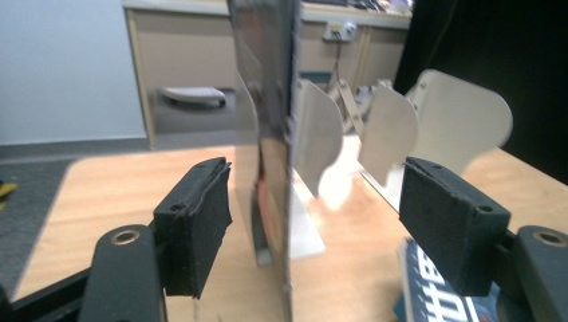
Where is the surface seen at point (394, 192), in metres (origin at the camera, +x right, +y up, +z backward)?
(0.169, -0.049, -0.446)

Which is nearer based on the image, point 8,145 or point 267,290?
point 267,290

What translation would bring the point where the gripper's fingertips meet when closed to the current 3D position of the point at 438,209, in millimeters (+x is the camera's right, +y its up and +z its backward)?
(33, -6, 33)

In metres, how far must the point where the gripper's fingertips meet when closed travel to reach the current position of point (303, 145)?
0.294

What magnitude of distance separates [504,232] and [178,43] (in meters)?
1.513

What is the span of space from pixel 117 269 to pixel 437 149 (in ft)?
1.531

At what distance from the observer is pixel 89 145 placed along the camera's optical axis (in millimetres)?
1453

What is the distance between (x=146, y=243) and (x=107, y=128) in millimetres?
1633

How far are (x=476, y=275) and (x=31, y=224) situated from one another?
4.762ft

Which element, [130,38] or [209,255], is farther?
[130,38]

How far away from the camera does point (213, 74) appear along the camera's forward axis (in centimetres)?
149.5

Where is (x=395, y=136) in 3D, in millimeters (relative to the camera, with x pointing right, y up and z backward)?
(148, 33, -388)

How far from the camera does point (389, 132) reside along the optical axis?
15.73 inches

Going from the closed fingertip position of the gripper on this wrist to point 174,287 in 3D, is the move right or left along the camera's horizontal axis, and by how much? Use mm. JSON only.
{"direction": "left", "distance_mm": 37}

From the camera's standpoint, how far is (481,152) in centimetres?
37.7

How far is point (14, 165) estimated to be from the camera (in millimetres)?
1354

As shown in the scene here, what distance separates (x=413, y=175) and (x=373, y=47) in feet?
5.925

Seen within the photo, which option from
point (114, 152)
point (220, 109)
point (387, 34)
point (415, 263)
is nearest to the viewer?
point (415, 263)

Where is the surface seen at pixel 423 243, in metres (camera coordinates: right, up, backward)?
(0.043, -0.025, -0.088)

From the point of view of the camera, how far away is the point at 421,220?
0.090m

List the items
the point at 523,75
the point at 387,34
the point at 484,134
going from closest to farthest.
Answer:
1. the point at 484,134
2. the point at 523,75
3. the point at 387,34

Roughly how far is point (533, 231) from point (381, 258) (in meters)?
0.298

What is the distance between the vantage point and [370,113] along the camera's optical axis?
1.412ft

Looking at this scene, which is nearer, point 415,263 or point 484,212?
point 484,212

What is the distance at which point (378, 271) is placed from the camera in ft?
1.059

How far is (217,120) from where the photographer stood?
195.0 cm

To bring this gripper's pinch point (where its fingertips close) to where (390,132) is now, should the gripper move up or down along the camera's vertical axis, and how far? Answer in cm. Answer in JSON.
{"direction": "up", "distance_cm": 4.7}
